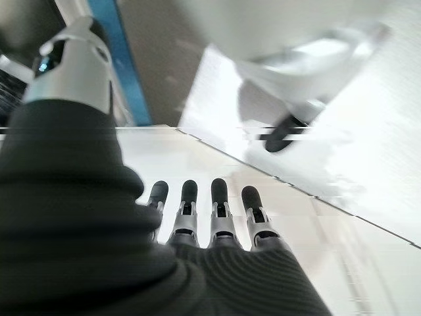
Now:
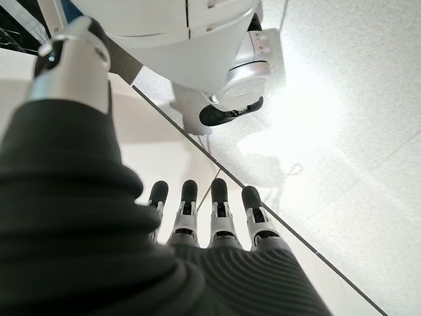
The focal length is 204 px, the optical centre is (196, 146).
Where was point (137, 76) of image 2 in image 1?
[185, 123]
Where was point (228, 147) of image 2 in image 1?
[309, 170]
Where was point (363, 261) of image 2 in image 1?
out of view
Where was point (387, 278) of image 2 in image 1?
out of view
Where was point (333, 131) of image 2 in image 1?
out of view
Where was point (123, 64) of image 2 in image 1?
[168, 117]
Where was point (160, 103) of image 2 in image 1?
[214, 143]
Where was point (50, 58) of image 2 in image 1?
on the gripper
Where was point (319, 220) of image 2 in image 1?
out of view
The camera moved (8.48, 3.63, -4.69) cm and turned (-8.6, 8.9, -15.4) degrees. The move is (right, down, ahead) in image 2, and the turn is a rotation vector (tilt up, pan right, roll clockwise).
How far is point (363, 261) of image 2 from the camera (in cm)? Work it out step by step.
Same point in image 1: out of view, so can't triangulate
Depth ≈ 57.7 cm
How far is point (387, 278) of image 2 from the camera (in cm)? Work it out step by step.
Same point in image 1: out of view, so can't triangulate
Depth ≈ 57.0 cm
